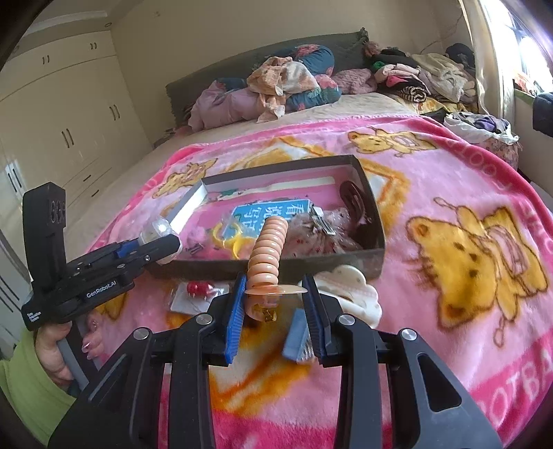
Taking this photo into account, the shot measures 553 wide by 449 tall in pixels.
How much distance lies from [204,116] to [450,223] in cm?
160.8

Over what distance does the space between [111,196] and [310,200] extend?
1.065 metres

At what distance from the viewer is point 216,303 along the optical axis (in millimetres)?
88

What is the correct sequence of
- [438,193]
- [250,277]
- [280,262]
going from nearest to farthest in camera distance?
[250,277] < [280,262] < [438,193]

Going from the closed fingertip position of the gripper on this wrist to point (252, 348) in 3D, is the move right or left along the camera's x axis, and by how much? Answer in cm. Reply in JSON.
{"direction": "left", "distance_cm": 2.2}

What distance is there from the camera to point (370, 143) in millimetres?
440

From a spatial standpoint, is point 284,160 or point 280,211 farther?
point 284,160

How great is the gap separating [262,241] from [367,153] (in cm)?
37.4

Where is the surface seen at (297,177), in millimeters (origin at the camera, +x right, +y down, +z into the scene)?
(41, -88, 372)

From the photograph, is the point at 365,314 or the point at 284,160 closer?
the point at 365,314

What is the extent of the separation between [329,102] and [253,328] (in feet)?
4.062

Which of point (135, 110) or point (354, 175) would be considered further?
point (135, 110)

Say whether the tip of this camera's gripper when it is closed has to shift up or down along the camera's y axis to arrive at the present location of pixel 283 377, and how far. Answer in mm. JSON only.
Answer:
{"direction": "down", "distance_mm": 90}

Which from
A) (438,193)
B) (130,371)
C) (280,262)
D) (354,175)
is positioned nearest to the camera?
(130,371)

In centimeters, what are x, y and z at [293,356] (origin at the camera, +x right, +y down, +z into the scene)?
(1.4, 9.6, 13.5)

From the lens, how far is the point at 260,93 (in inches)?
41.87

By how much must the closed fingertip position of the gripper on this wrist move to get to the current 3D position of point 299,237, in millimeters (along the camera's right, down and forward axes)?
(25, -25, 92)

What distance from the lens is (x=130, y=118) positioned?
82.81 inches

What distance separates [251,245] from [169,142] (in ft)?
5.894

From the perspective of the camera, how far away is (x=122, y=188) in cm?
89.6

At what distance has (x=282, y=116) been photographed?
3.338 ft

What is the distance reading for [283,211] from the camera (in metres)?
0.306

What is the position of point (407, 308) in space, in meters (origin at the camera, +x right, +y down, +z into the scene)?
(0.116, 0.072, 0.150)

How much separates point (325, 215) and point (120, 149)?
9.374ft

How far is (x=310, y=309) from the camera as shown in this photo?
89mm

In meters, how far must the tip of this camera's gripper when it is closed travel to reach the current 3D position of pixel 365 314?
0.075

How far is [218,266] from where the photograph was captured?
20.8cm
